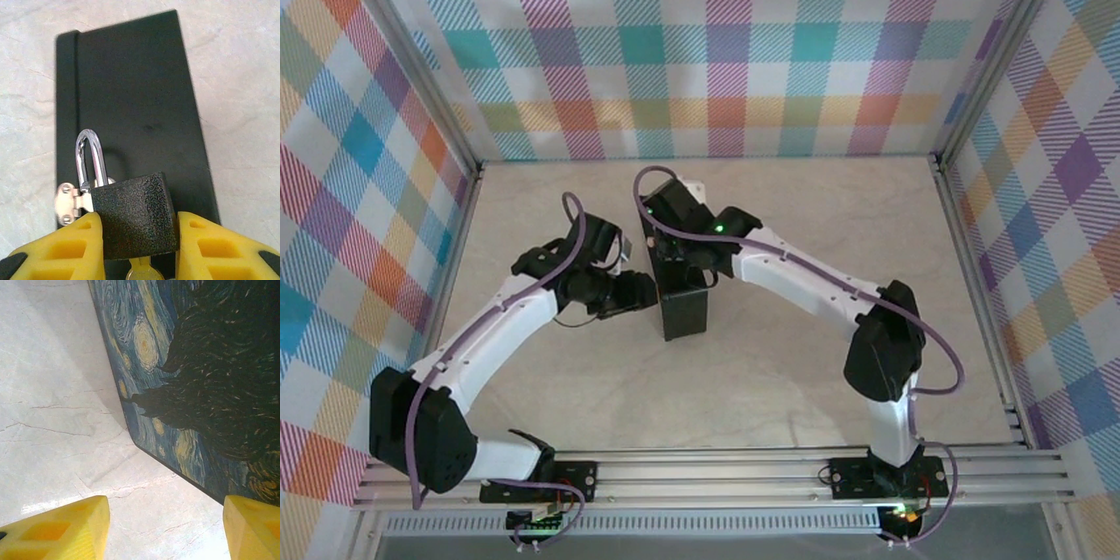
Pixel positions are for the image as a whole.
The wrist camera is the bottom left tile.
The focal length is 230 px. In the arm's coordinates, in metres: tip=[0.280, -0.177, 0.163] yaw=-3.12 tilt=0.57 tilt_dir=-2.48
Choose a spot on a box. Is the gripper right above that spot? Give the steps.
Box: pixel (214, 397)
Spot straight below the gripper: (96, 440)
Error right in the image ~ 0.022 m
Error up in the image ~ 0.045 m
Image right, in the arm's axes = (cos(yaw), sin(yaw)) = (cos(-3.12), sin(-3.12)) = (-1.000, -0.022)
Image up, in the arm's axes = (-sin(yaw), cos(yaw)) = (0.022, -1.000)
Move = error right * image right + error up * image up = 0.022 * (-1.000, -0.022) + 0.045 * (0.022, -1.000) = (-0.021, -0.045) m
New position = tip + move = (0.280, -0.177) + (-0.021, -0.045) = (0.259, -0.222) m
Length of the move = sqrt((-0.021)**2 + (-0.045)**2) = 0.050 m
Lined up (within 0.02 m)? 0.050 >= 0.02, so no
